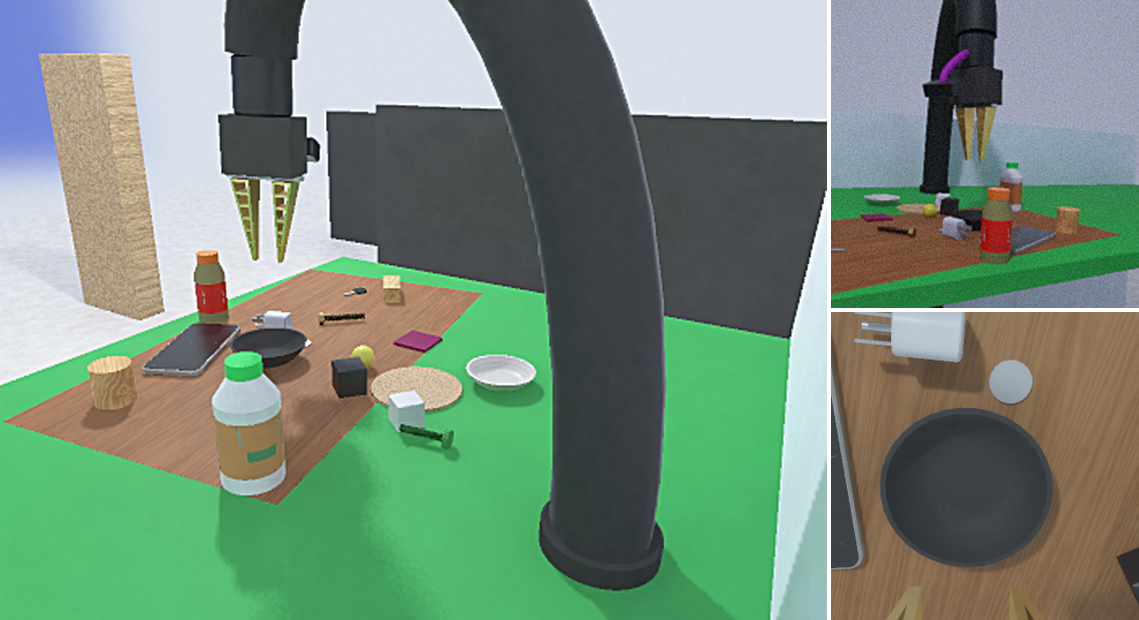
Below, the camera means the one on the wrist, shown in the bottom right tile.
Range to pixel x=1122, y=455 (inches)? Leave out the unit.
9.7
Say the depth of the bowl located at x=966, y=487. (Unit: inches) Leave out the unit.
9.7
What distance is the plug located at x=919, y=332 from the camera at (inches)? Leave out the unit.
7.6
Depth reading at pixel x=1021, y=378 (inches)? Leave out the unit.
9.0
please estimate depth for the coin located at x=1010, y=382
(Unit: inches) Leave out the unit.
9.0
